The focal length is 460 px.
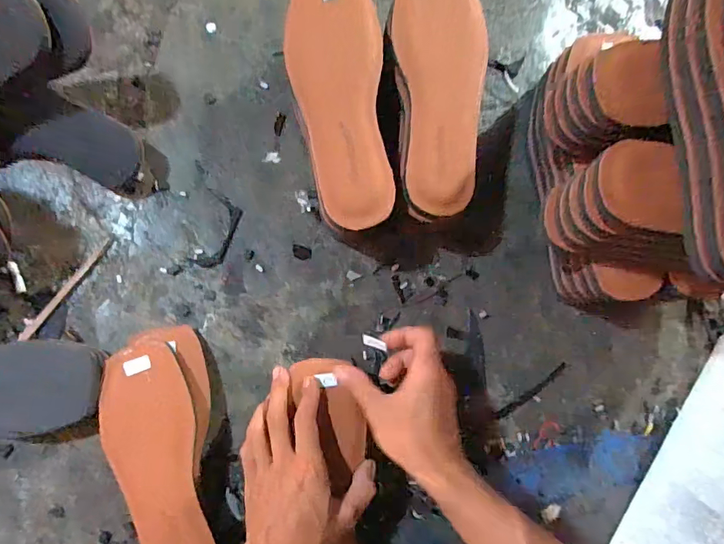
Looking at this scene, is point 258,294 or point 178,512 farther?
point 258,294

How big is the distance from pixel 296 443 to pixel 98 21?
19.77 inches

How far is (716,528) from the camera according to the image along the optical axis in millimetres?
463

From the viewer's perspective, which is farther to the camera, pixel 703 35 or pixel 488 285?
pixel 488 285

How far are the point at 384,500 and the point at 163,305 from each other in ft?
0.997

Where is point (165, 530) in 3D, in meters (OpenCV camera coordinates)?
(-0.178, 0.235, 0.382)

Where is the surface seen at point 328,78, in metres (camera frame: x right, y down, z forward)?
(-0.031, -0.166, 0.409)

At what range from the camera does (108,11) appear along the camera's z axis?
1.672 feet

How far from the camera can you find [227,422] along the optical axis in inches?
17.47

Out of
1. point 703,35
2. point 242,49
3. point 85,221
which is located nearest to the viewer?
point 703,35

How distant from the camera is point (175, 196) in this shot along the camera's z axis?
0.475 meters

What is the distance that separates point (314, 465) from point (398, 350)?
0.409ft

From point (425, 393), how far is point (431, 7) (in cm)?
35.0

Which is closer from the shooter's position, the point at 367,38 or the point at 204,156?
the point at 367,38

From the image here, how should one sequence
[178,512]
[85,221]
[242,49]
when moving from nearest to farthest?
[178,512] < [85,221] < [242,49]

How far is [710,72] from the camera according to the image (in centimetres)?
33.7

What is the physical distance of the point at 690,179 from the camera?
0.354 m

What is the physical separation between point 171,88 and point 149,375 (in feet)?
1.022

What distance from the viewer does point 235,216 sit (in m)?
0.480

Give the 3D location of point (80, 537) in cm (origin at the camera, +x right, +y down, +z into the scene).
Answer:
(-28.1, 26.5, 41.1)

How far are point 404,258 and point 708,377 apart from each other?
335 millimetres

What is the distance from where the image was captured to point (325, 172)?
416 mm

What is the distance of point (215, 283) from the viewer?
466 mm
